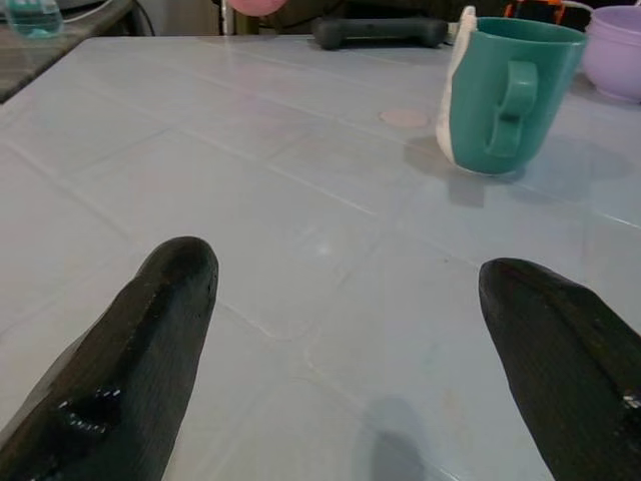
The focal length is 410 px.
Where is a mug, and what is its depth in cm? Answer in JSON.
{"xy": [513, 65], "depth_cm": 23.8}
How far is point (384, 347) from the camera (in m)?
0.18
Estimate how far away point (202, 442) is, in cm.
14.0
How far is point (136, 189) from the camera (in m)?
0.27
